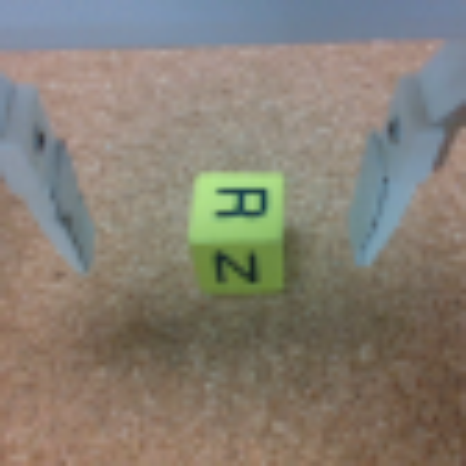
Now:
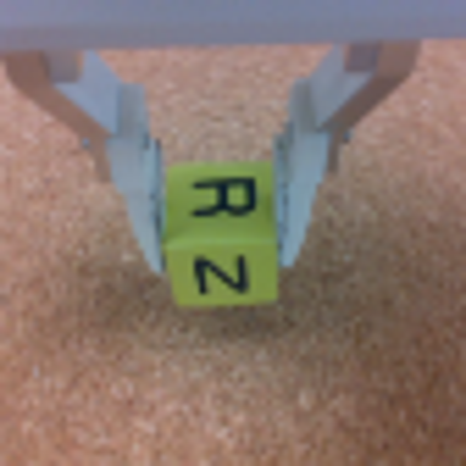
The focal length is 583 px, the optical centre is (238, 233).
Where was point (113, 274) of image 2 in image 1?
hidden
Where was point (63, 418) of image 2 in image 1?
[145, 303]
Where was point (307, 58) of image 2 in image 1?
out of view
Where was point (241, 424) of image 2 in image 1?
[298, 357]
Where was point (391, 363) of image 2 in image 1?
out of view
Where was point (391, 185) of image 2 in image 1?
out of view
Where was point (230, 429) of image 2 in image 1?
[286, 358]
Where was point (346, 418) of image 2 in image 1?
[405, 386]
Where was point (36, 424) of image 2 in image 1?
[122, 300]
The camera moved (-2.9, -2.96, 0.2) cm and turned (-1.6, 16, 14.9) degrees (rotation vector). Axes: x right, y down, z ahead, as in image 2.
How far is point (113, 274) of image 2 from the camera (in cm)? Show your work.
Match in image 1: hidden, so can't triangulate
Depth ~ 25.5 cm
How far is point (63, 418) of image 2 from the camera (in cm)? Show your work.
Match in image 1: (145, 303)
Lens distortion: small
Without the rotation = (145, 303) rotated by (1.6, -16, -14.9) degrees = (-10, 337)
Shift in y = 337 - 418 = -81 px
Pixels from centre = 337 - 233 = 104 px
Depth = (focal length * move down - pixels from centre * move ahead) / shift = (583 * (-2.96) - 104 * 0.2) / (-81) = (-1725.68 - 20.8) / (-81) = -1746.48 / (-81) = 21.6 cm
